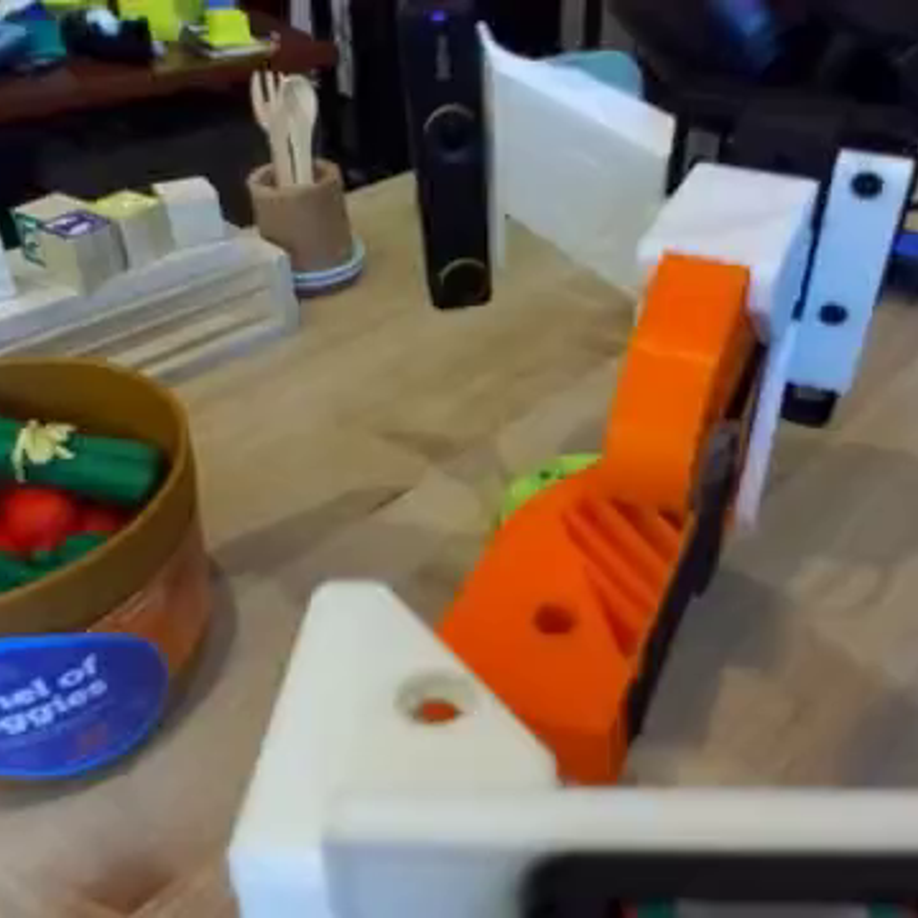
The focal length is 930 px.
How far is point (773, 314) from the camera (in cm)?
21.5
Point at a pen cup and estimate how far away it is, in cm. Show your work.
Position in the image: (304, 225)
Endpoints: (258, 225), (345, 209)
Span in the image = √((345 − 258)² + (225 − 209)²) = 88 px
Physical span ≈ 5.6 cm
Distance from the camera = focal length × physical span ÷ span in the image = 930 × 5.6 ÷ 88 = 59.2 cm
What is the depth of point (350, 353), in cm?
55.6
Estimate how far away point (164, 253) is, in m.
0.53
